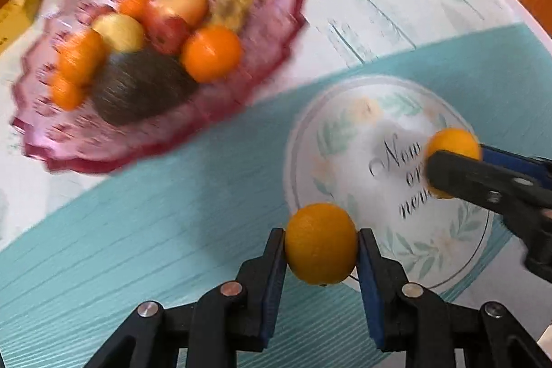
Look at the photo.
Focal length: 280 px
(1) In image terms, which way, left or right, should the gripper shift to go from the orange at [322, 239] over to the red apple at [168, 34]?
Solution: left
(2) If the hand sits mid-frame, which side of it, left or right, has less room to spare because of the avocado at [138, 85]?
Solution: left
(3) If this photo were flipped top to bottom, which half would the avocado appear in, right or left?
Solution: left
(4) Which direction, left or right, is a sideways-moving arm going if it passes over the orange at [322, 239] before the red apple?
Solution: left
(5) Someone says the avocado is farther from the camera than the orange at [322, 239]. Are they right?
Solution: yes
